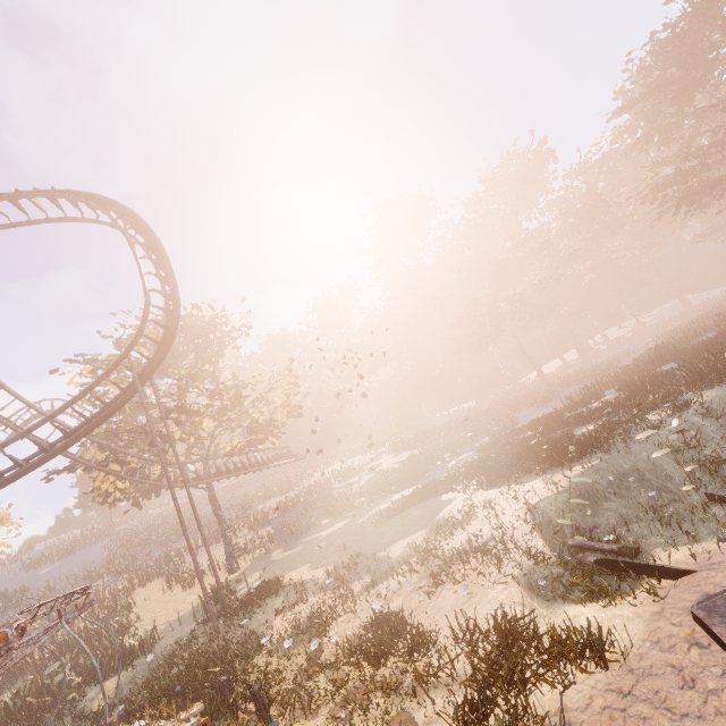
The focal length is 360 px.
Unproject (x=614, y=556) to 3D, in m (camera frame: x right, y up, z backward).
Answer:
(5.09, -3.92, -7.35)

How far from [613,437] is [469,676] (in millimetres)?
9366

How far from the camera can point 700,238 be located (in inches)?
2062

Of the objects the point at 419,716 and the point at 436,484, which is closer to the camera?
the point at 419,716

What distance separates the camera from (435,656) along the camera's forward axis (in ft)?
22.7

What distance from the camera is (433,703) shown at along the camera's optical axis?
5699 millimetres

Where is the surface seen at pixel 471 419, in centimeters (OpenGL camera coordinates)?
(1489, -772, -4991)

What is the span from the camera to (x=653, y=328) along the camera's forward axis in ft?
201

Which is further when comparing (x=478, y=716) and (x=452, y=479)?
(x=452, y=479)

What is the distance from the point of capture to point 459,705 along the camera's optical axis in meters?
5.41

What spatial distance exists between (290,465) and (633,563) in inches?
2921

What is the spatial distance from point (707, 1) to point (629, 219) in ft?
105

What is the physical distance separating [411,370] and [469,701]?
60.1m

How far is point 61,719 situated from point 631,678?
18304mm

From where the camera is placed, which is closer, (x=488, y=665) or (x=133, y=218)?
(x=488, y=665)

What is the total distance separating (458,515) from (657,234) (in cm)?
6940

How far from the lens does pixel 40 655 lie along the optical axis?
21.2m

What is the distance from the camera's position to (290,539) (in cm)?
2750

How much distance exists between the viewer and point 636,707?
4508 mm

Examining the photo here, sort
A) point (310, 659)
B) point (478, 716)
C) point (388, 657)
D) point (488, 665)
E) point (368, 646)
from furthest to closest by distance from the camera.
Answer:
point (310, 659)
point (368, 646)
point (388, 657)
point (488, 665)
point (478, 716)

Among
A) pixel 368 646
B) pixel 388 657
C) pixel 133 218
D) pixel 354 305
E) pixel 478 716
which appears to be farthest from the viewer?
pixel 354 305

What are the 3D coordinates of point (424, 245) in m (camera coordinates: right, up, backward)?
(10.73, 20.38, -63.00)

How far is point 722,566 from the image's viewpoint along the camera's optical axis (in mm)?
6066
